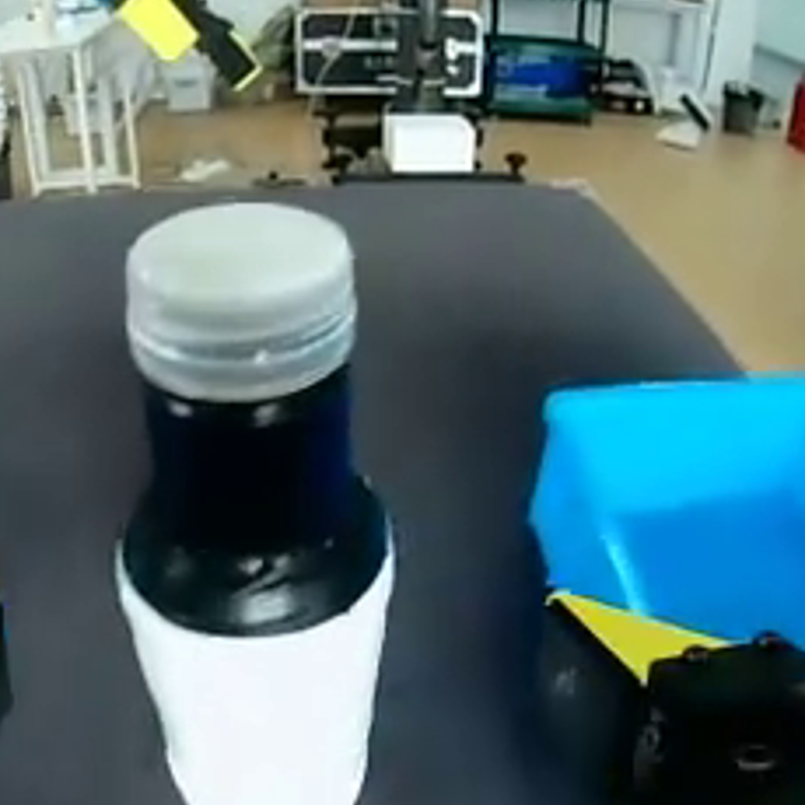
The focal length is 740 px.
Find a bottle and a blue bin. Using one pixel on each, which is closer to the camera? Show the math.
Bottle: pixel (257, 547), depth ≈ 13.7 cm
Blue bin: pixel (715, 509), depth ≈ 32.1 cm
Comparison: 13.7 < 32.1
Closer: bottle
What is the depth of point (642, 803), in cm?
6.7
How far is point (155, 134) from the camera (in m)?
3.509
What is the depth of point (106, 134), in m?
2.904
